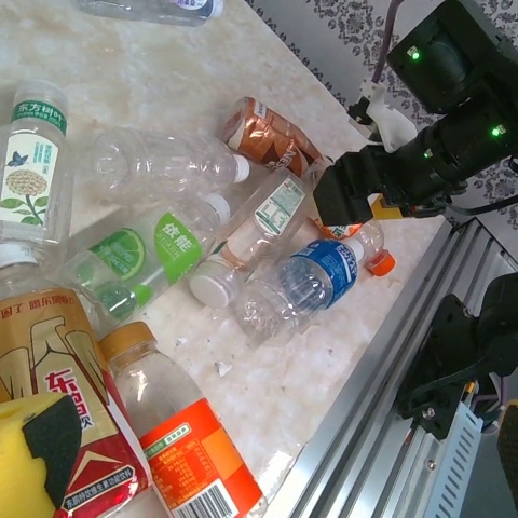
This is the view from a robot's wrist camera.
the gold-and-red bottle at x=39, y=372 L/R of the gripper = Left.
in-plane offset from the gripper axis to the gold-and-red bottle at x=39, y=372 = Left 141 mm, down 89 mm.
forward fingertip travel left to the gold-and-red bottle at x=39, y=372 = 116 mm.
